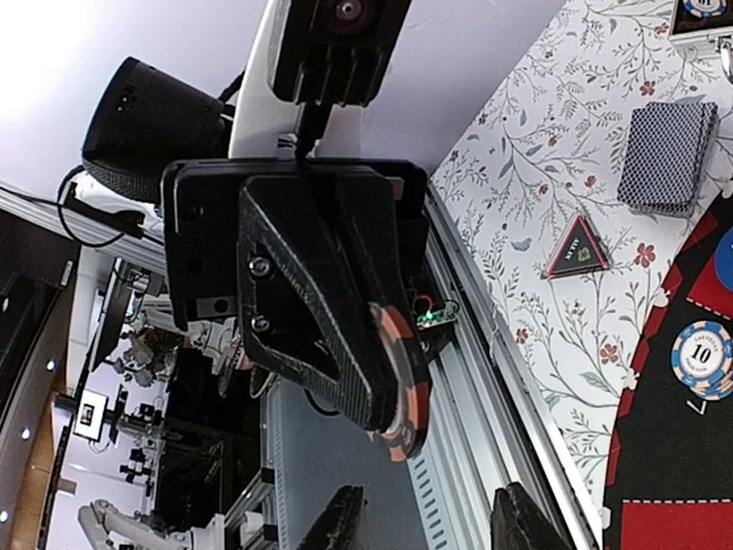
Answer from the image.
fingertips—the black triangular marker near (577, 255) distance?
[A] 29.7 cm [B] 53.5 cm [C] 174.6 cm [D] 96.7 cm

[A] 29.7 cm

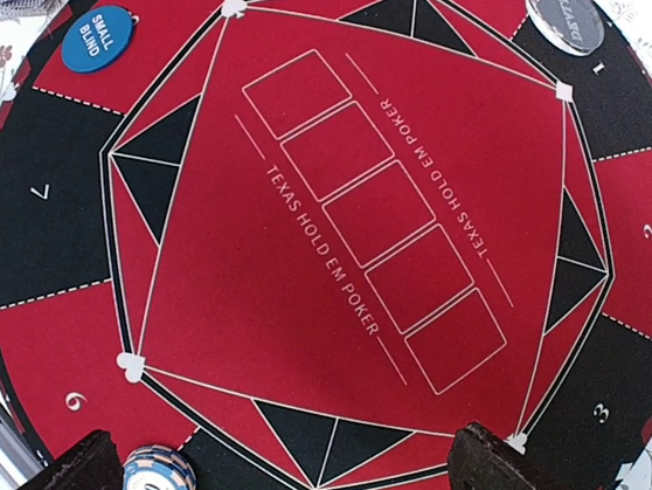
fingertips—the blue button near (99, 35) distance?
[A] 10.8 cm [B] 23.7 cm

[B] 23.7 cm

